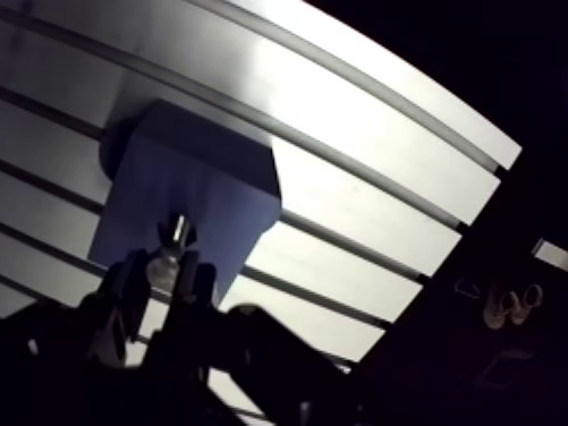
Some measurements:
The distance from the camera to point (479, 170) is 27.9 centimetres.
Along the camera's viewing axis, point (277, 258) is 29.8 centimetres out.
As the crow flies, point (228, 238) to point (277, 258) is 9.7 centimetres.
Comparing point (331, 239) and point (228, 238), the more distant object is point (331, 239).
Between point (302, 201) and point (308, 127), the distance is 4.9 centimetres.
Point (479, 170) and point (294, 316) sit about 17.3 centimetres from each other.
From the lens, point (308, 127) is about 25.6 centimetres away.
